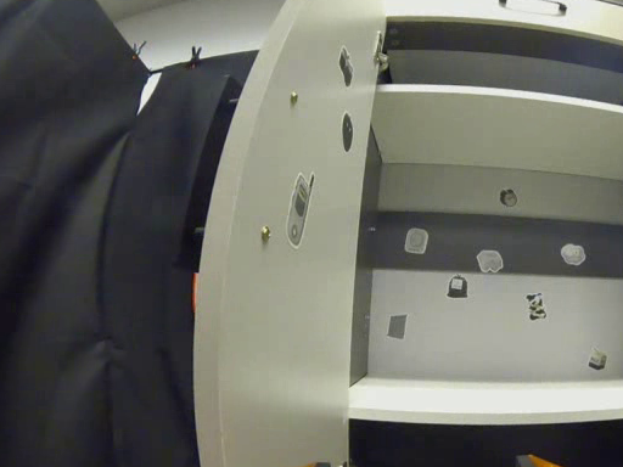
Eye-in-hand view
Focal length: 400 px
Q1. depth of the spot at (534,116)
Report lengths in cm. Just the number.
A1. 54

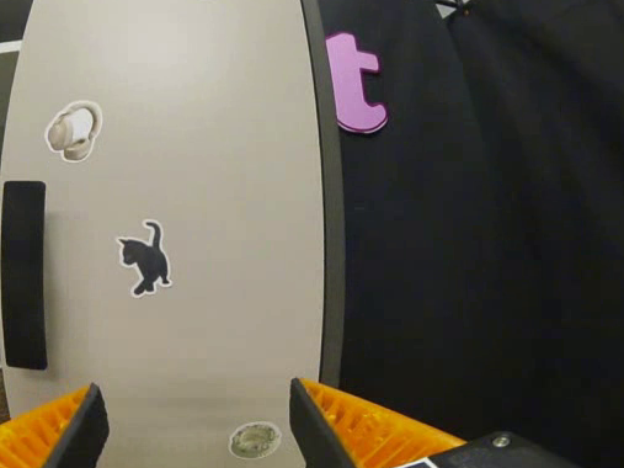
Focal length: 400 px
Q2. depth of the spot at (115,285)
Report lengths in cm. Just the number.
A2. 25

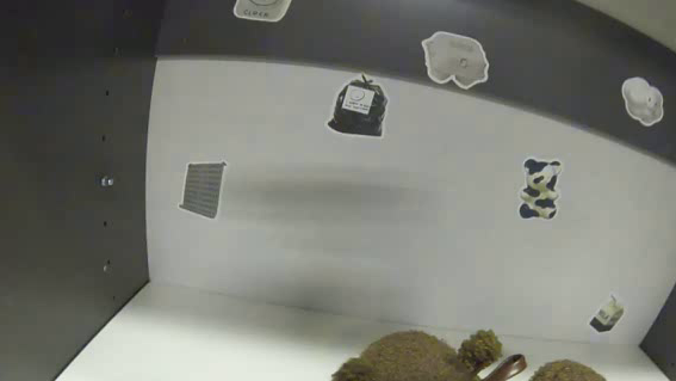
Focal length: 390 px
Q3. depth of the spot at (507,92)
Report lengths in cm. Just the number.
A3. 28

